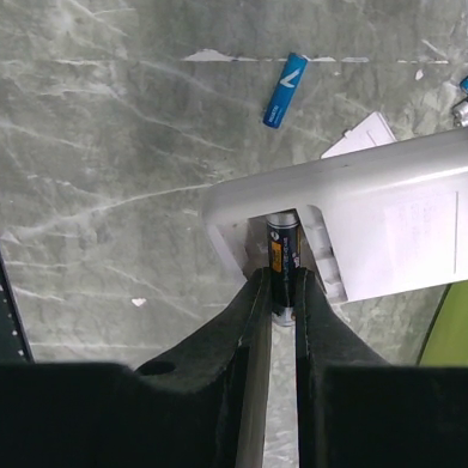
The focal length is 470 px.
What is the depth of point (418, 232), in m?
0.129
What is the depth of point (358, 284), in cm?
14.5
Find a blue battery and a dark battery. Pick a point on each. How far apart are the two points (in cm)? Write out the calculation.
Blue battery: at (292, 73), depth ≈ 25.8 cm
Dark battery: at (284, 229), depth ≈ 12.7 cm
Difference across the image ≈ 8.3 cm
Depth difference = 25.8 − 12.7 = 13.1 cm
Distance = √(difference across the image² + depth difference²) = √(8.3² + 13.1²) = 15.5 cm
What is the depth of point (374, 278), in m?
0.143
